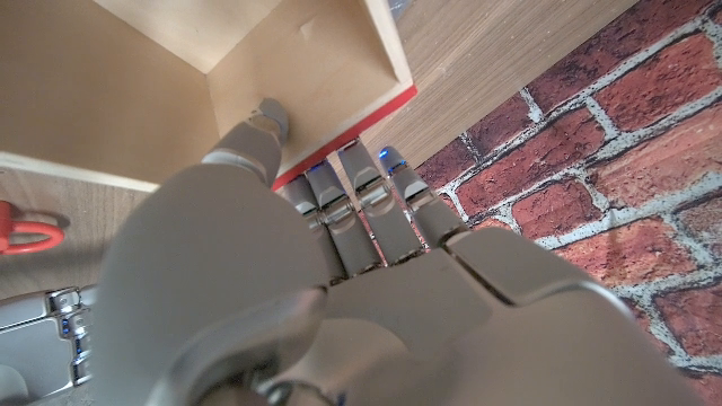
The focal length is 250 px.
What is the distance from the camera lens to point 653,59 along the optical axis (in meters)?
0.27

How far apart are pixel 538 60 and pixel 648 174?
0.16m

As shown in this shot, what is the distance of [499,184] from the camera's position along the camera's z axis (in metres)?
0.37

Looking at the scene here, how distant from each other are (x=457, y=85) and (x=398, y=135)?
83 mm

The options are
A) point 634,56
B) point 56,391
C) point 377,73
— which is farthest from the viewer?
point 634,56

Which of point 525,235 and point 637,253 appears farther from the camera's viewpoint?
point 525,235

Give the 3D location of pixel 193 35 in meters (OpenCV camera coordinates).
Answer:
(-0.088, -0.086, 0.137)

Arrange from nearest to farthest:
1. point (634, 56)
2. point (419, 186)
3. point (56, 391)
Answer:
point (419, 186), point (56, 391), point (634, 56)

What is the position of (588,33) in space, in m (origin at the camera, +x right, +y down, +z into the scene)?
(0.265, -0.184, 0.288)

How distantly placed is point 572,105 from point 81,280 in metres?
0.67

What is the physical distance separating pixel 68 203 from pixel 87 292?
0.255 ft

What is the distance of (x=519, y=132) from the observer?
351mm

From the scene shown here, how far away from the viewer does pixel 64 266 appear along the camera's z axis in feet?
0.98

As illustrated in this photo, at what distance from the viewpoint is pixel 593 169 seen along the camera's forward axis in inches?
11.76

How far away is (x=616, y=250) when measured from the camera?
0.29 m

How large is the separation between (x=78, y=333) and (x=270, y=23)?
29.5 centimetres

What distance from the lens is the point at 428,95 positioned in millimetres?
271

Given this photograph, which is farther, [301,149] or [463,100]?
[463,100]

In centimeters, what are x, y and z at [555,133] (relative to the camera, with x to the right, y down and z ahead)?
(25.9, -8.9, 32.6)

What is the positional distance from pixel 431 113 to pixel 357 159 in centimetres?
21.8

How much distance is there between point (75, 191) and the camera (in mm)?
203

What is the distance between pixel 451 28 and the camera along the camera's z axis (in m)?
0.20

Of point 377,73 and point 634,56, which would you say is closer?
point 377,73
